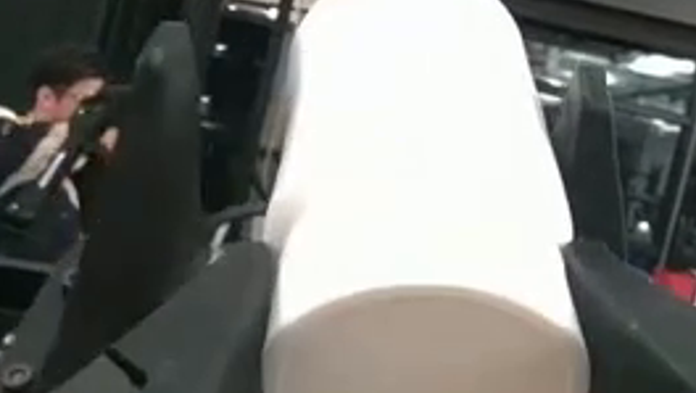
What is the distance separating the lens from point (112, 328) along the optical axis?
0.12 metres

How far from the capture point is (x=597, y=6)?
14.991 ft

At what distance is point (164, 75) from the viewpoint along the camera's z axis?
0.12m

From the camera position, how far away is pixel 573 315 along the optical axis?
0.290 ft

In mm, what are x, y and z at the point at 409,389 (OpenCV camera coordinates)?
(6, 20, 89)

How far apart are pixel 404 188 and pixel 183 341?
0.03 metres

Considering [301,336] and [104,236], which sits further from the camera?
[104,236]

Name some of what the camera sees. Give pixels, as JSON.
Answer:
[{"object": "seated person", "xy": [48, 135]}]

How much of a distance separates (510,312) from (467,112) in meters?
0.03

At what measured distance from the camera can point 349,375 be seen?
8.8 centimetres

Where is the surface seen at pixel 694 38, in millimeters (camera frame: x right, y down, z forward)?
(1823, -835, 4469)

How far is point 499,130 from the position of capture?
10.4 centimetres

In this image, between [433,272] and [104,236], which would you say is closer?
[433,272]

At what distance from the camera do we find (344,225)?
90mm

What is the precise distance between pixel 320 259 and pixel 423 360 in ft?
0.05

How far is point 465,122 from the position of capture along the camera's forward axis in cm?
10.3
